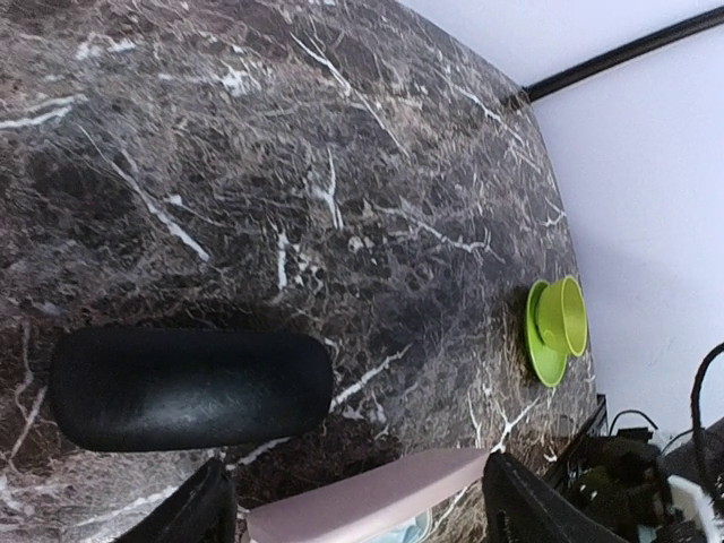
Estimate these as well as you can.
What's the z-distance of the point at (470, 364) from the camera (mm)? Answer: It's about 378 millimetres away.
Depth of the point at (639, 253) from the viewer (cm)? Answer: About 66.1 centimetres.
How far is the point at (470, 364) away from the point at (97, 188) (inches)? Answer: That's roughly 14.1 inches.
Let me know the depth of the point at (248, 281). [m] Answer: Roughly 0.241 metres.
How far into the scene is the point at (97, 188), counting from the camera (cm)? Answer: Close to 18.6 centimetres.
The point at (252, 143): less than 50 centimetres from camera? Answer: yes
